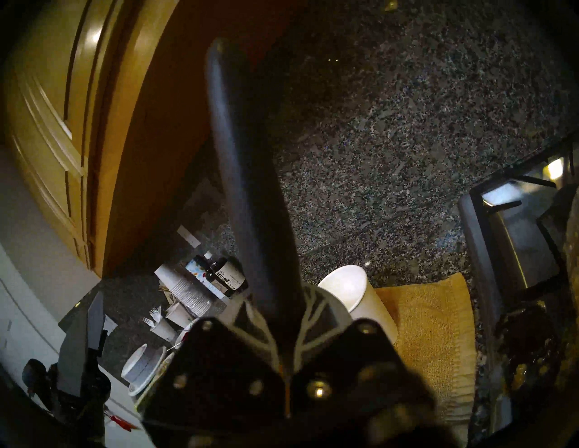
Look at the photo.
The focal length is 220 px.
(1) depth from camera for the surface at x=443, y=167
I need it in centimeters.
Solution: 40.0 cm
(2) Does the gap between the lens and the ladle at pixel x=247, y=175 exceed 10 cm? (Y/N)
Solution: N
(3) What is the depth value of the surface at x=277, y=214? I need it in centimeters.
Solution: 8.0 cm
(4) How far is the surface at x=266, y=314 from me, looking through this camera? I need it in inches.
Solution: 3.4 in
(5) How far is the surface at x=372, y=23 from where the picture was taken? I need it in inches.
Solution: 12.1 in
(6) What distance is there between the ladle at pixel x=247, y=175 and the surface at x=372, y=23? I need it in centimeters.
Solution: 42.4 cm
